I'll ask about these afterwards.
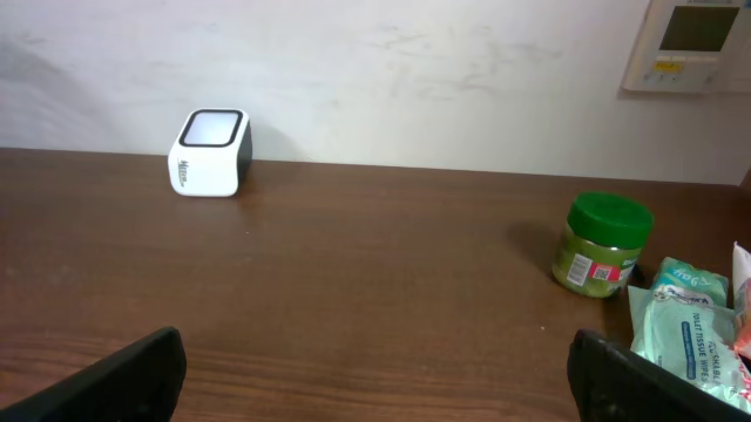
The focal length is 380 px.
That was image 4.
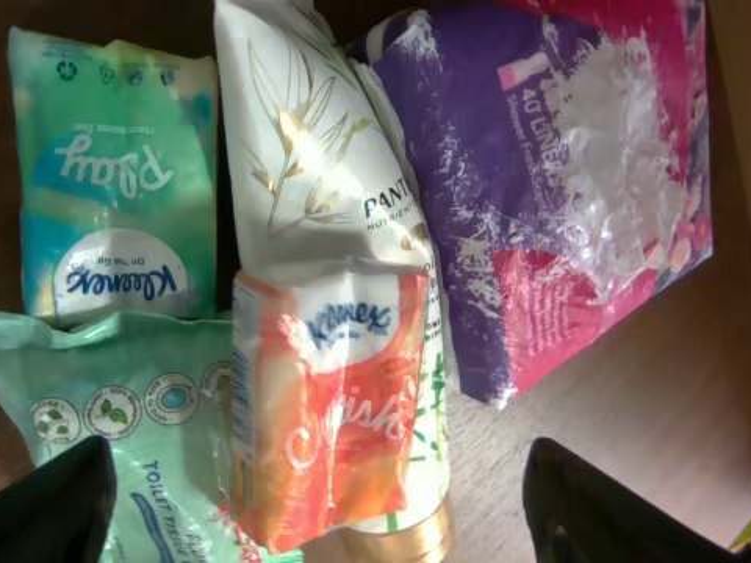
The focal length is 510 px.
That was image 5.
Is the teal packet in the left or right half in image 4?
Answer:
Right.
